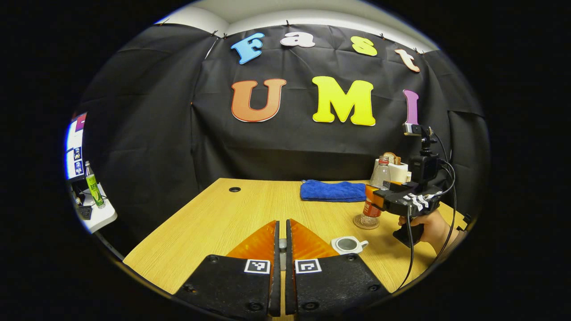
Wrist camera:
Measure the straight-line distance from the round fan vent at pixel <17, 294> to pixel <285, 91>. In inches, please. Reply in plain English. I can't see the round fan vent here.
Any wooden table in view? yes
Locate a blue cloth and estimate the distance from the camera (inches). <333, 191>, 21in
